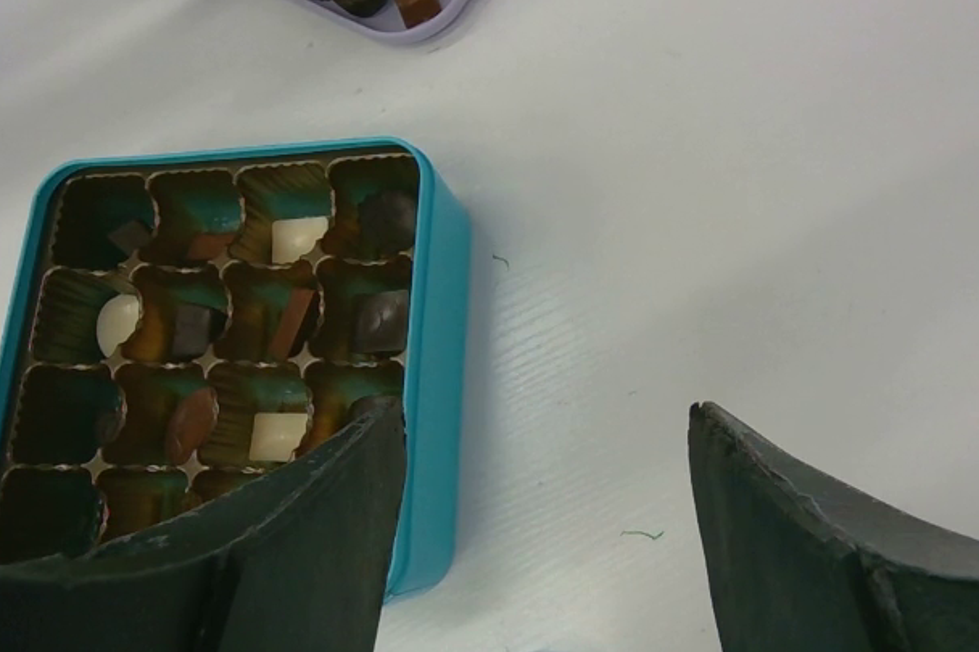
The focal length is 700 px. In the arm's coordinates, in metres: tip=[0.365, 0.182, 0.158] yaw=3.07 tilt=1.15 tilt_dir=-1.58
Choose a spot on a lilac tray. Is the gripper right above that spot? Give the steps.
Lilac tray: at (387, 29)
Going straight down, the gripper lands at: (598, 468)
Error right in the image ~ -0.104 m
Error up in the image ~ 0.225 m
Image right, in the arm's axes = (cos(yaw), sin(yaw)) = (cos(3.07), sin(3.07)) = (-0.997, 0.072)
Image up, in the arm's axes = (-sin(yaw), cos(yaw)) = (-0.072, -0.997)
Move = error right * image right + error up * image up = -0.104 * (-0.997, 0.072) + 0.225 * (-0.072, -0.997) = (0.087, -0.232) m
Target = tip + move = (0.365, 0.182) + (0.087, -0.232) = (0.452, -0.050) m
Length of the move = sqrt(0.087**2 + (-0.232)**2) = 0.248 m
Lined up (within 0.02 m)? 0.248 >= 0.02, so no
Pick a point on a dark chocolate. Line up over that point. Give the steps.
Dark chocolate: at (382, 309)
Going straight down, the gripper lands at: (598, 468)
Error right in the image ~ -0.085 m
Error up in the image ~ 0.062 m
Image right, in the arm's axes = (cos(yaw), sin(yaw)) = (cos(3.07), sin(3.07)) = (-0.997, 0.072)
Image up, in the arm's axes = (-sin(yaw), cos(yaw)) = (-0.072, -0.997)
Move = error right * image right + error up * image up = -0.085 * (-0.997, 0.072) + 0.062 * (-0.072, -0.997) = (0.080, -0.068) m
Target = tip + move = (0.365, 0.182) + (0.080, -0.068) = (0.445, 0.114) m
Length of the move = sqrt(0.080**2 + (-0.068)**2) = 0.105 m
Lined up already (within 0.02 m)? 0.105 >= 0.02, so no
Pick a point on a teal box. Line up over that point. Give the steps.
Teal box: at (84, 403)
Going straight down, the gripper lands at: (598, 468)
Error right in the image ~ -0.219 m
Error up in the image ~ 0.027 m
Image right, in the arm's axes = (cos(yaw), sin(yaw)) = (cos(3.07), sin(3.07)) = (-0.997, 0.072)
Image up, in the arm's axes = (-sin(yaw), cos(yaw)) = (-0.072, -0.997)
Move = error right * image right + error up * image up = -0.219 * (-0.997, 0.072) + 0.027 * (-0.072, -0.997) = (0.216, -0.043) m
Target = tip + move = (0.365, 0.182) + (0.216, -0.043) = (0.581, 0.139) m
Length of the move = sqrt(0.216**2 + (-0.043)**2) = 0.220 m
Lined up already (within 0.02 m)? 0.220 >= 0.02, so no
